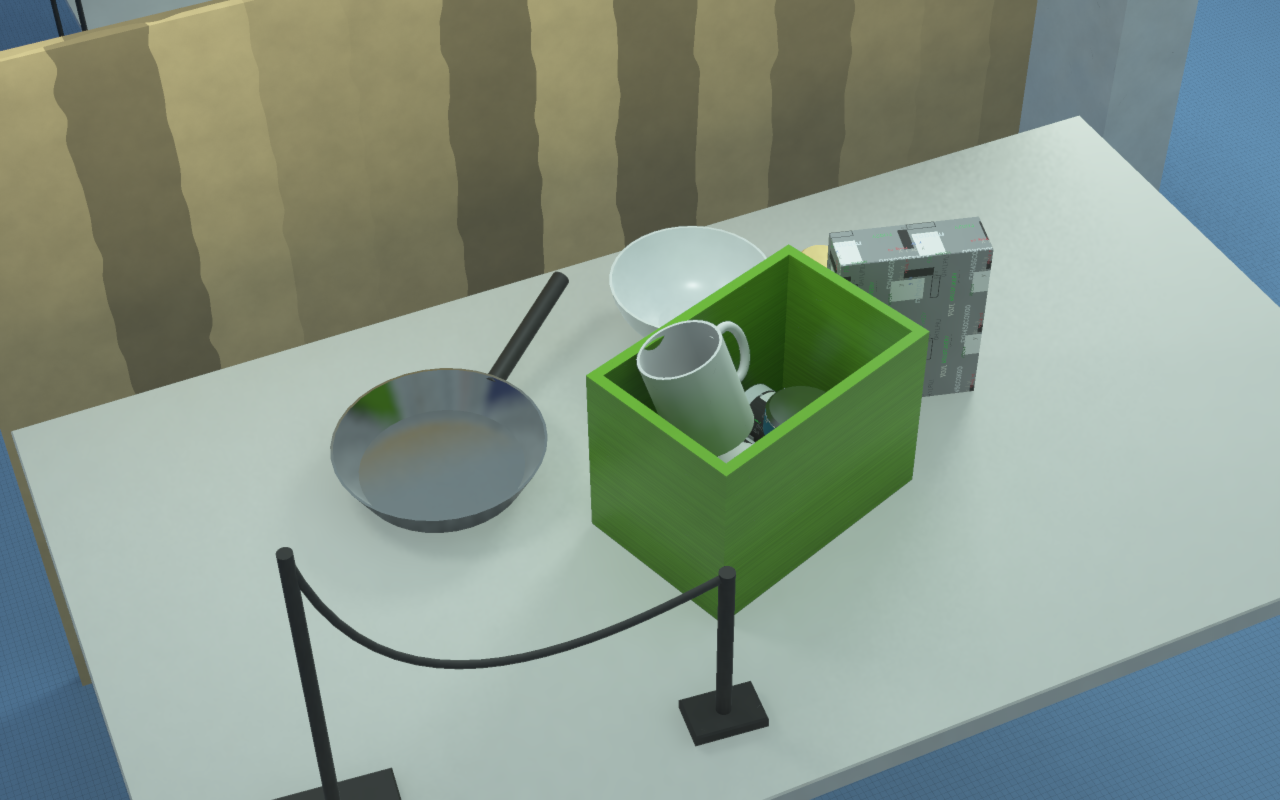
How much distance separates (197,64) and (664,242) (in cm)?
58.9

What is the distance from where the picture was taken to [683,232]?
246.8cm

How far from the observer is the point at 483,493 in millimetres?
2241

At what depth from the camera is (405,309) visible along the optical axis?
2656 millimetres

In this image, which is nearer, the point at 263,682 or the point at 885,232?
the point at 263,682

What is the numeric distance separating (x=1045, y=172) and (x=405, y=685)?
1.139m

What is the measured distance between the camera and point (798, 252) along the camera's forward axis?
2.199m

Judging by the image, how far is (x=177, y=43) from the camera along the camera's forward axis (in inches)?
89.12

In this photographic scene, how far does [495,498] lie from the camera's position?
7.335 feet

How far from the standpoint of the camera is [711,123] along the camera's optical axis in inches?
105.26

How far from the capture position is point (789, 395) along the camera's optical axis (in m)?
2.192

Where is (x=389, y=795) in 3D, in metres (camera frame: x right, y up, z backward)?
(-0.239, -0.378, -1.938)

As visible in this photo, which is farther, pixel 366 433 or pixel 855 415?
pixel 366 433

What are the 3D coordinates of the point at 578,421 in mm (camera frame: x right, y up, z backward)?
(-71, -25, -2328)

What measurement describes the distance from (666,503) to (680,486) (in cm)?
4.5

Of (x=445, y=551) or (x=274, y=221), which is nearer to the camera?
(x=445, y=551)

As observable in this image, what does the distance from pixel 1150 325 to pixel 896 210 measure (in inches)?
14.29
